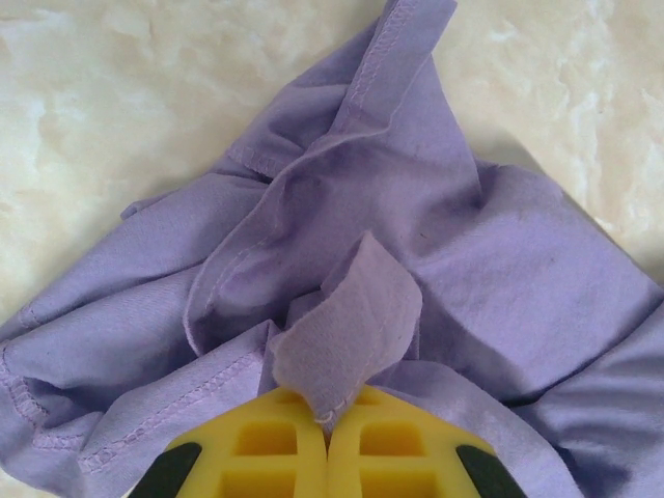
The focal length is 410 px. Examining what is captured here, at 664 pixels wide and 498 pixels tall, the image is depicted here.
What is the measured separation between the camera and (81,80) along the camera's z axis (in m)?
0.157

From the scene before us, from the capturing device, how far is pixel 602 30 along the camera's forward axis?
21.9 cm

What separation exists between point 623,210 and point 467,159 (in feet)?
0.370

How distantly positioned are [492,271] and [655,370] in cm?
10.9

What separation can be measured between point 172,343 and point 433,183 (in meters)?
0.134

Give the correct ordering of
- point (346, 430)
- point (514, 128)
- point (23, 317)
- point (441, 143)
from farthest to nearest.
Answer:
1. point (514, 128)
2. point (441, 143)
3. point (23, 317)
4. point (346, 430)

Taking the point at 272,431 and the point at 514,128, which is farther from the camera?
the point at 514,128

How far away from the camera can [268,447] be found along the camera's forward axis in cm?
7.3

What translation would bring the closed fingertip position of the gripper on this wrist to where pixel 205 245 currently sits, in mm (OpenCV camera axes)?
(-49, -37, 73)

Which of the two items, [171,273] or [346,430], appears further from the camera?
[171,273]

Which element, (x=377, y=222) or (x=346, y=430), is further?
(x=377, y=222)

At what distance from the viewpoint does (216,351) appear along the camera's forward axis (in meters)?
0.156

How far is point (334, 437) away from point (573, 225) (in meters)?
0.183

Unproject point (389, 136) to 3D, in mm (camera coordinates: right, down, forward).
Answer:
(29, -52, 184)

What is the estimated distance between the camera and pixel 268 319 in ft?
0.571

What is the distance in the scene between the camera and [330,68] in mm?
177

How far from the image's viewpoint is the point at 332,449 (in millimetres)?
63

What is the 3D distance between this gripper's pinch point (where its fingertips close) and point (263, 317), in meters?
0.084

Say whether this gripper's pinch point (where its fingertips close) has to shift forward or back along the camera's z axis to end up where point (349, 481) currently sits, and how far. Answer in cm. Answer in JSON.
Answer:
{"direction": "back", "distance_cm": 3.9}

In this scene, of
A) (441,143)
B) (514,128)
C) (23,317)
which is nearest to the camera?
(23,317)

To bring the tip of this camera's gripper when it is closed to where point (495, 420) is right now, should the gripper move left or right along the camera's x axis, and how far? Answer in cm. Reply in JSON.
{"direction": "right", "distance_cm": 7.0}

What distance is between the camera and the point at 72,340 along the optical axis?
0.506 feet

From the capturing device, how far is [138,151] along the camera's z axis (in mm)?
164

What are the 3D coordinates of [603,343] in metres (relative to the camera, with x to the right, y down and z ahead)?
(0.148, 0.049, 0.215)

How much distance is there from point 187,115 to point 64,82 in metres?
0.046

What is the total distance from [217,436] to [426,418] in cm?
3.6

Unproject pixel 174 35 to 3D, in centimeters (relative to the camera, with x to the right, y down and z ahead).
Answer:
(-6.1, -8.8, 16.5)
